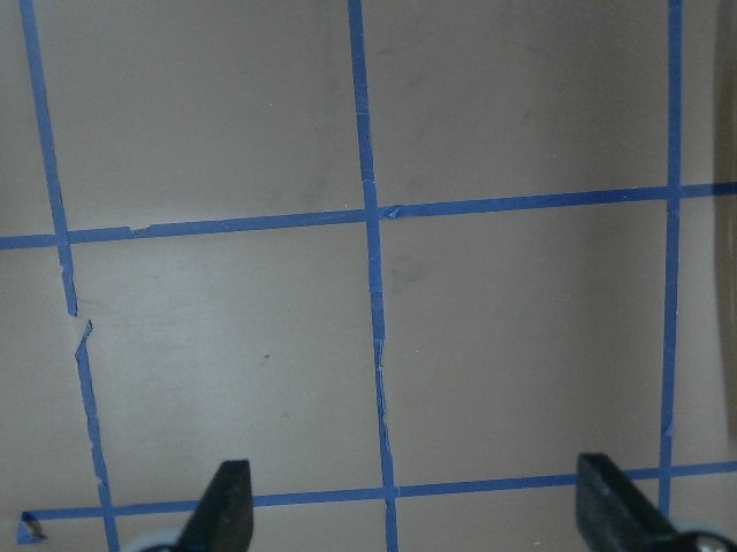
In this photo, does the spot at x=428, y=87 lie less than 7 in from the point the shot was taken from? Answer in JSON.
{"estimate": false}
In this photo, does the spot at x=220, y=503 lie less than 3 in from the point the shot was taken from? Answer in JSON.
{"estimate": false}
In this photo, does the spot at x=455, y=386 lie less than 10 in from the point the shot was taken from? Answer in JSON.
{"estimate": false}
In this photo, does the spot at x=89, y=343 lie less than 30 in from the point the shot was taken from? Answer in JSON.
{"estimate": true}
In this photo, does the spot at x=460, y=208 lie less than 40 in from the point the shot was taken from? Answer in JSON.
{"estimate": true}
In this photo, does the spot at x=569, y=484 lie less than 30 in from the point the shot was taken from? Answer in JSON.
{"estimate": true}
